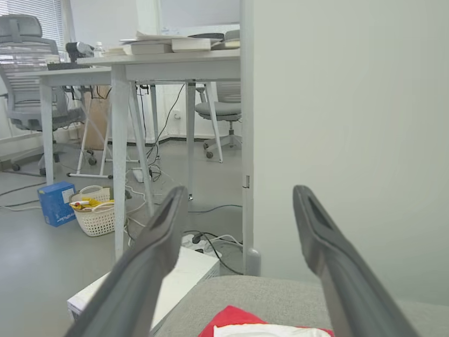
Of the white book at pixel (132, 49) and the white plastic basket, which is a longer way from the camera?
the white plastic basket
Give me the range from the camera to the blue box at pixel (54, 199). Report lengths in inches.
52.2 inches
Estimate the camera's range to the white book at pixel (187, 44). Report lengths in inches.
26.0 inches
